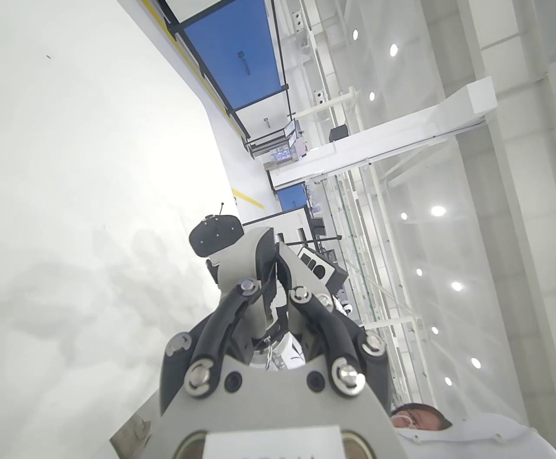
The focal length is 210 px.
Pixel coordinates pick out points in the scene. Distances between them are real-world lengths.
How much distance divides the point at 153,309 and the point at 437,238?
420.3 centimetres

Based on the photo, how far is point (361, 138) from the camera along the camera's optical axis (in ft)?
10.222

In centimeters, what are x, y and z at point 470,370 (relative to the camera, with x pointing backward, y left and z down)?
(-314.0, -326.6, 213.0)

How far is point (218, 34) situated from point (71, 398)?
248.8cm

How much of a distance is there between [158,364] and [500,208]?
3.558 metres

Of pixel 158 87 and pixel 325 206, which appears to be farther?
pixel 325 206

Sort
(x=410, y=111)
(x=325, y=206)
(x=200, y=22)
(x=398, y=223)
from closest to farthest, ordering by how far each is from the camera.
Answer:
(x=200, y=22) → (x=410, y=111) → (x=398, y=223) → (x=325, y=206)

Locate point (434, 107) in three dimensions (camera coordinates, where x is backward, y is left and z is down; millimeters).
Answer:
(-2475, -2046, -1758)

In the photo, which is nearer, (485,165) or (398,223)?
(485,165)

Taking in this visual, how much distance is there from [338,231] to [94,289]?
5.228 metres

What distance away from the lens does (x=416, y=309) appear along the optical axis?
4.238m

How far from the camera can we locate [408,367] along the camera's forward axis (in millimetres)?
4572

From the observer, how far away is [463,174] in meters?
2.619

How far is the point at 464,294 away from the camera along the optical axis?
301.2 cm

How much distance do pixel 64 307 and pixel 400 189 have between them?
476.6 cm

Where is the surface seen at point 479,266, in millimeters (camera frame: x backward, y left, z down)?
(-2676, -2853, 319)

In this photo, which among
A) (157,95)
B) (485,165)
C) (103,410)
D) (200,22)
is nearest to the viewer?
(103,410)

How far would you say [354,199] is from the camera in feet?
15.846

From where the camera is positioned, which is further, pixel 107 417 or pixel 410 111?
pixel 410 111

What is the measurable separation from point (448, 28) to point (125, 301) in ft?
13.269

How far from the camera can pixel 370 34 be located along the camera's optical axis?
3.483 m

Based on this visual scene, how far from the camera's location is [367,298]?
16.530 feet

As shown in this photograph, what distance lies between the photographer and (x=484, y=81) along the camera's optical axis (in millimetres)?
1920
